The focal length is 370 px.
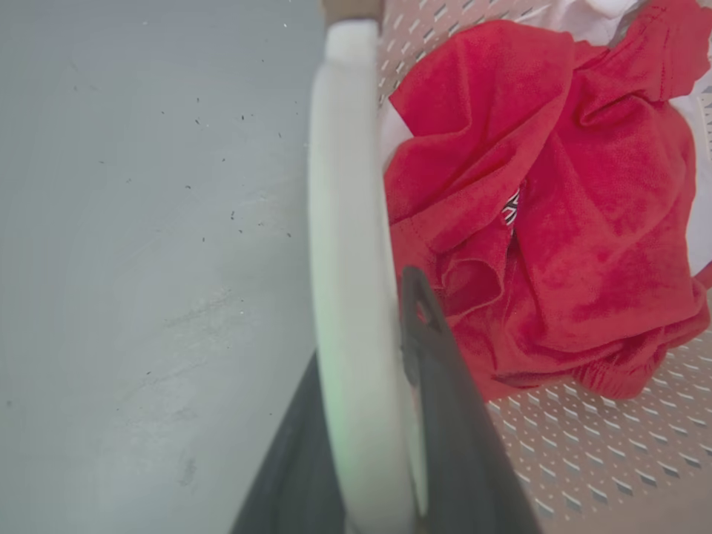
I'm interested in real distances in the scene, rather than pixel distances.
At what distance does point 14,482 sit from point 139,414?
10.5 centimetres

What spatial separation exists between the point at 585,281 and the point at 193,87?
0.271 metres

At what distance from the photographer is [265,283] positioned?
9.89 inches

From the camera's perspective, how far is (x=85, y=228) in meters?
0.259

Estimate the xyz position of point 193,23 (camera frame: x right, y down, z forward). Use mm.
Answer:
(-108, -162, 243)

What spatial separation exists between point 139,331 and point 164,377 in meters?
0.036

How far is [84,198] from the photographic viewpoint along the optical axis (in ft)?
0.844

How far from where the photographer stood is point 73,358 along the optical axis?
0.844 feet

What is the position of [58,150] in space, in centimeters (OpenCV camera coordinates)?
(-19.5, -7.7, 25.1)

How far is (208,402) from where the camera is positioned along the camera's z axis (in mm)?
268

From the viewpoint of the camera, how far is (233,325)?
0.258 meters

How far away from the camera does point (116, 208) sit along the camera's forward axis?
0.259 meters

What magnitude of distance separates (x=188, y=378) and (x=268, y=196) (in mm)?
138

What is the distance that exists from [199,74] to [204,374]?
20.5 centimetres

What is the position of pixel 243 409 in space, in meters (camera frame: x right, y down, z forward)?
(-0.077, 0.099, 0.263)

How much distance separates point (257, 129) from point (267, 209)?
56mm

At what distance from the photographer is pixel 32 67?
0.789ft

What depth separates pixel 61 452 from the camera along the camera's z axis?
27.2 cm
